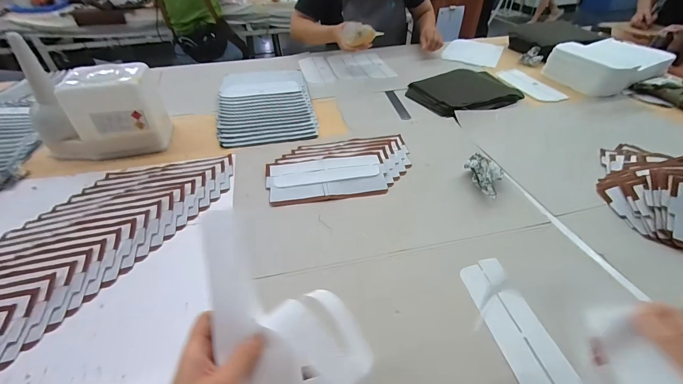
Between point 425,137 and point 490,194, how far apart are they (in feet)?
0.756

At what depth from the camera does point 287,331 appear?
0.899 feet

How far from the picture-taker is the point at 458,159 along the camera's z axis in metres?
0.668

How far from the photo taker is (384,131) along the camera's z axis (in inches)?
30.36

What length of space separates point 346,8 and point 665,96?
103.3cm

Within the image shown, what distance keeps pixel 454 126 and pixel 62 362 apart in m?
0.833

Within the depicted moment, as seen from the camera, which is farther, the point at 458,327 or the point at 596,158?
the point at 596,158

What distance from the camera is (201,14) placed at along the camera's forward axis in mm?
1708

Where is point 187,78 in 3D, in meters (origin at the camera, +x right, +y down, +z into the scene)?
(-0.534, -0.394, 1.057)

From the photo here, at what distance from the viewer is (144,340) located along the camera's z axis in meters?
0.393

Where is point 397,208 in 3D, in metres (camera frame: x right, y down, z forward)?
(0.104, 0.031, 0.568)

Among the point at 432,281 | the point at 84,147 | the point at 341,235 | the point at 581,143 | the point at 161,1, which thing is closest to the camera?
the point at 432,281

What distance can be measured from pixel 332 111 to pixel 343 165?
256mm

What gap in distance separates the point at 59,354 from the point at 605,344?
57.7 cm

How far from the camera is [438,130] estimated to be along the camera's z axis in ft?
2.508

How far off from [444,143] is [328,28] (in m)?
0.597

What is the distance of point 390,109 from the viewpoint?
85.9 cm

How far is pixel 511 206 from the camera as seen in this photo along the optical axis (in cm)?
56.6

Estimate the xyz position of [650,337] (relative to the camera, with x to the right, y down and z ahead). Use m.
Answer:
(0.215, 0.102, 0.212)

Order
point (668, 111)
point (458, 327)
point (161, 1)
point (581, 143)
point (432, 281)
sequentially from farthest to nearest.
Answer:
point (161, 1) > point (668, 111) > point (581, 143) > point (432, 281) > point (458, 327)

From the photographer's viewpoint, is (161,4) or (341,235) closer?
(341,235)

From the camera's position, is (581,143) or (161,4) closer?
(581,143)

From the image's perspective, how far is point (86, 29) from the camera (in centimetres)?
172.2
